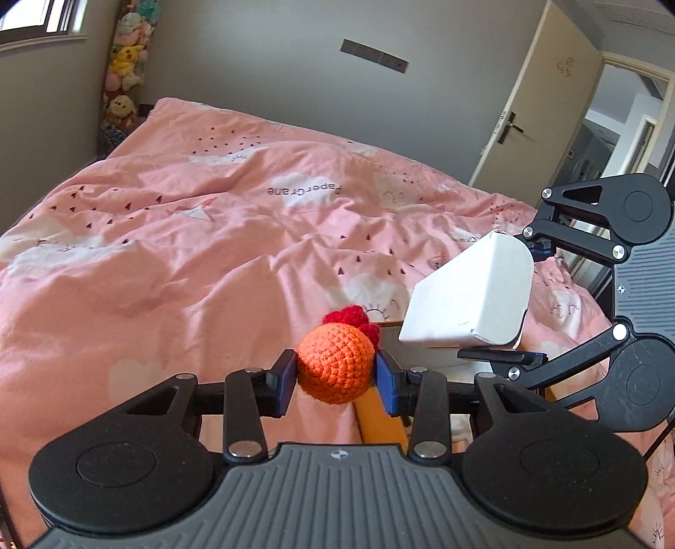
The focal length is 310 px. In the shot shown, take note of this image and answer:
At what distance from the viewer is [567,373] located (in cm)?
12.1

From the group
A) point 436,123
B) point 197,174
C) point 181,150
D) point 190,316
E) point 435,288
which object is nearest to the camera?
point 435,288

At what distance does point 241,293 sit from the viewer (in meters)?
0.396

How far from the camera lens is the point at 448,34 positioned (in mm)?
1492

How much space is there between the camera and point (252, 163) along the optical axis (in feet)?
2.324

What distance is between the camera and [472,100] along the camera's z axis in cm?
178.8

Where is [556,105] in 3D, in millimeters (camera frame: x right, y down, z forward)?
(1666, -1348, 1689)

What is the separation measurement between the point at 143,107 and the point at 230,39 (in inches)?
28.86

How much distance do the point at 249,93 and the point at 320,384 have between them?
80.82 inches

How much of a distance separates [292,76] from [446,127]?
109.8cm

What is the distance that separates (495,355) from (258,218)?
48.2cm

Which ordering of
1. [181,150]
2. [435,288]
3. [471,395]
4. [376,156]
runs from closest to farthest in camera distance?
[471,395] < [435,288] < [181,150] < [376,156]

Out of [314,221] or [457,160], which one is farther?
[457,160]

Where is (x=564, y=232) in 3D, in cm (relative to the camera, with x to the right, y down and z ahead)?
(12.8, -2.8, 14.4)

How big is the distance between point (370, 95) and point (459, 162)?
0.818 meters

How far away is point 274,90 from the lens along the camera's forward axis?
1.697 m

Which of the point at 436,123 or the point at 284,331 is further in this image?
the point at 436,123

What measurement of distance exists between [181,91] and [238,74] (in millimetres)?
400

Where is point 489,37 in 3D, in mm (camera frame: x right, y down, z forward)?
(1024, -1662, 1469)

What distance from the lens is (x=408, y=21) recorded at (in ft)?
4.760

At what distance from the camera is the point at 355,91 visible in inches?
69.32

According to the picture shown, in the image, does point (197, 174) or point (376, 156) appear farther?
point (376, 156)

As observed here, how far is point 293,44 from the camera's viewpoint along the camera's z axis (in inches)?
59.61
